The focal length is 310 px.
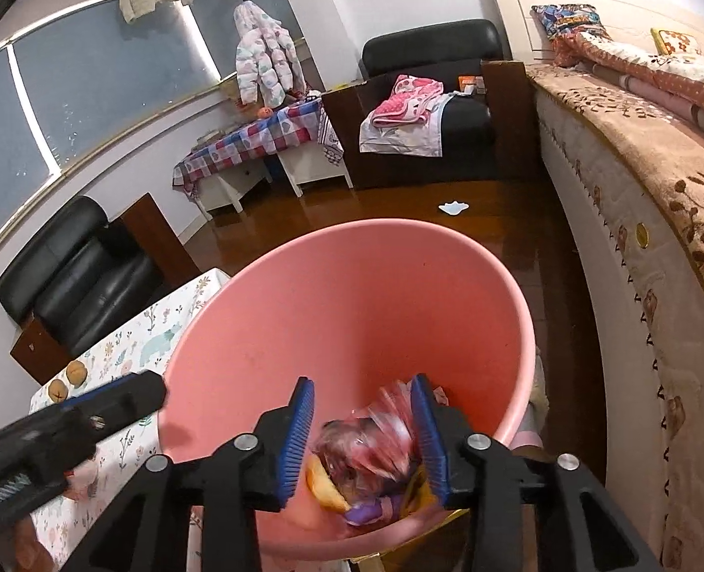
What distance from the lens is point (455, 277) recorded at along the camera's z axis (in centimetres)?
19.7

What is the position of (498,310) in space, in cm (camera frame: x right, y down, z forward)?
(7.9, 1.3, 15.3)

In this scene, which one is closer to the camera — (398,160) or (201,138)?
(398,160)

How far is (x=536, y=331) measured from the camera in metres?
0.657

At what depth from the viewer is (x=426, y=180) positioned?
133.9cm

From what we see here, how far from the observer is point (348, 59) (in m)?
1.565

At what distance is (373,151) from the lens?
1292mm

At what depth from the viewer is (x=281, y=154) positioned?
1.606 m

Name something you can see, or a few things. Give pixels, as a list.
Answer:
- blurred pink-and-clear wrapper (375, 441)

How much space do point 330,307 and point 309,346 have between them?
0.041 metres

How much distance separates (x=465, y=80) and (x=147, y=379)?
1643 millimetres

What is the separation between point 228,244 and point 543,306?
1.597 m

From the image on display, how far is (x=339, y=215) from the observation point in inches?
56.74

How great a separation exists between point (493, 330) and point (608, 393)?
1.462 feet

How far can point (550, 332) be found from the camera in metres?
0.637

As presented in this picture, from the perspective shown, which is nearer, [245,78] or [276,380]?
[276,380]

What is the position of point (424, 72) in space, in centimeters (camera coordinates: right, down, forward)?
(37.2, -114.7, 133.1)

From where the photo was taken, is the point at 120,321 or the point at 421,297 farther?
the point at 120,321
